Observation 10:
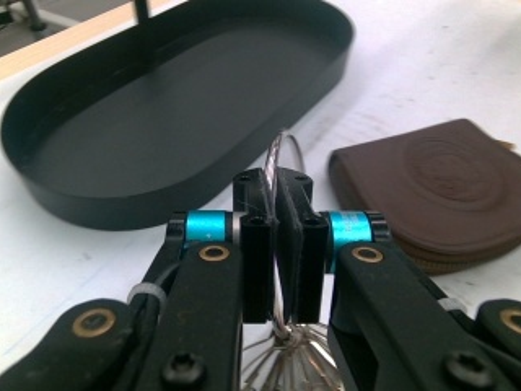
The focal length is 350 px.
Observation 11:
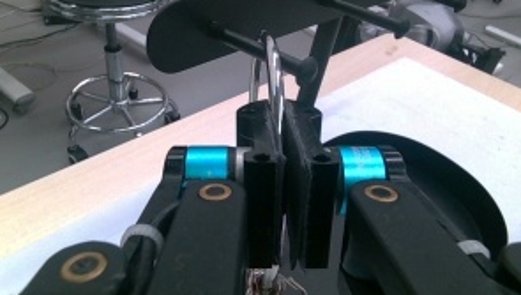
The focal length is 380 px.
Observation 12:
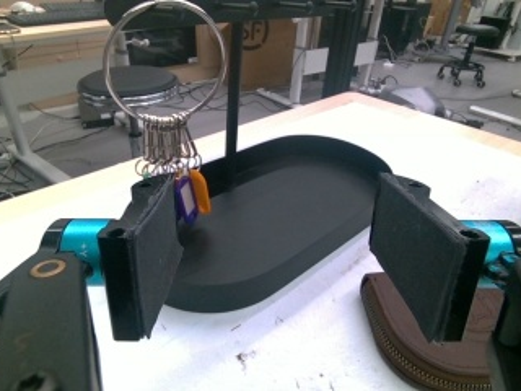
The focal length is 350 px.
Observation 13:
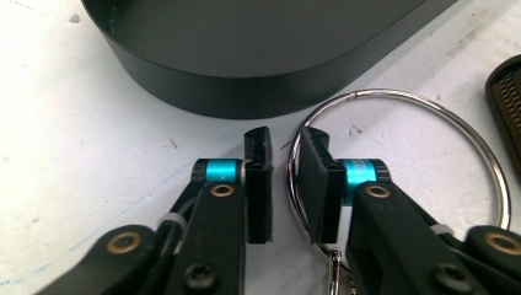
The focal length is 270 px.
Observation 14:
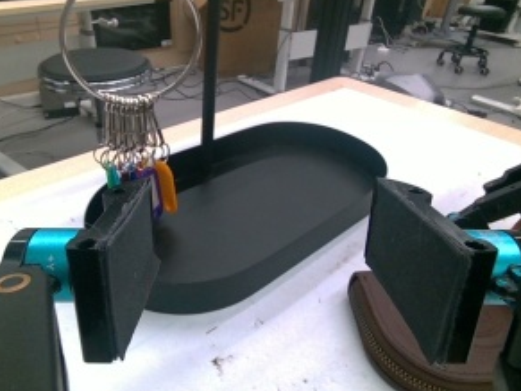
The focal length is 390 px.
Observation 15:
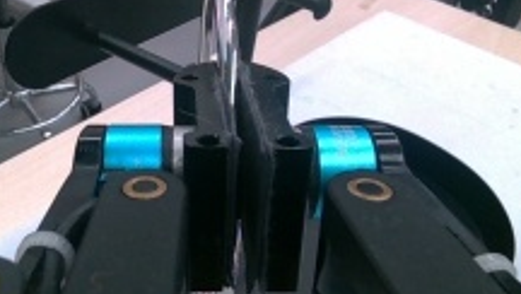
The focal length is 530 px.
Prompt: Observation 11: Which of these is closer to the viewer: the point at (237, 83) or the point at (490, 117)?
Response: the point at (490, 117)

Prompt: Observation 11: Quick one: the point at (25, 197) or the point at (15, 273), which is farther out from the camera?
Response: the point at (25, 197)

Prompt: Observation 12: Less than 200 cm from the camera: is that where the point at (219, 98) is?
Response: no

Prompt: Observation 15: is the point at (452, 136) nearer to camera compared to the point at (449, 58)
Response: yes

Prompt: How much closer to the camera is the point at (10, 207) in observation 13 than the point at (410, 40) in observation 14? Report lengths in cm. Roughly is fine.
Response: 384 cm

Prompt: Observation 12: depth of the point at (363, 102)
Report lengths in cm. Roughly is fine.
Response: 71 cm

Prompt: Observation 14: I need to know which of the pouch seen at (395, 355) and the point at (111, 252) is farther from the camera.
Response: the pouch seen at (395, 355)

